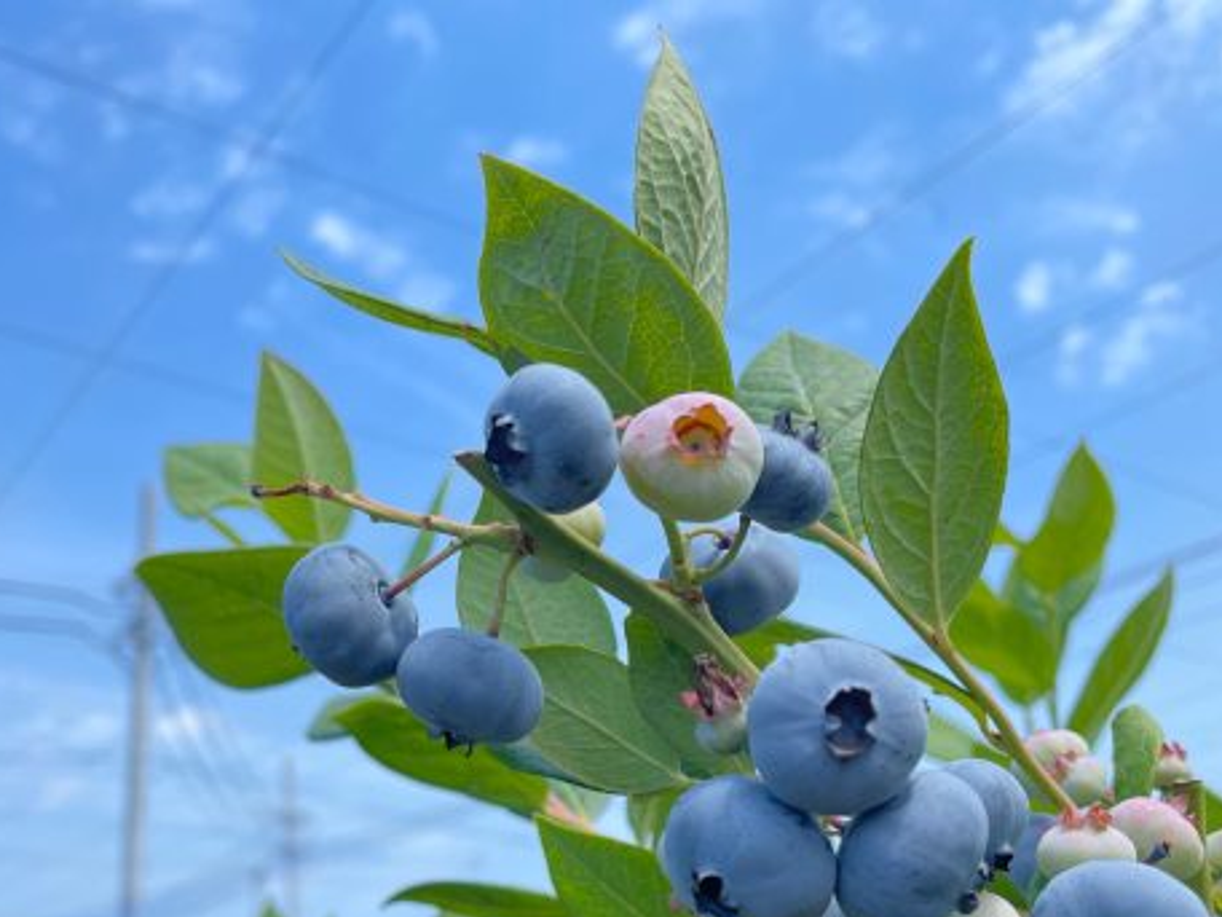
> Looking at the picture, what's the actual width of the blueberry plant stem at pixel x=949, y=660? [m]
0.002 meters
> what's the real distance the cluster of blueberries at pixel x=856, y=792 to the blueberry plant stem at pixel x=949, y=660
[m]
I'd say 0.037 meters.
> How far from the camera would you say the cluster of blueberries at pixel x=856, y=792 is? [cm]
Looks like 21.3 centimeters.
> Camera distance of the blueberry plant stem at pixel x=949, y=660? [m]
The camera is 0.245 meters from the blueberry plant stem at pixel x=949, y=660.
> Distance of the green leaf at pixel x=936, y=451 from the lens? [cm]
23.3 centimeters or so.
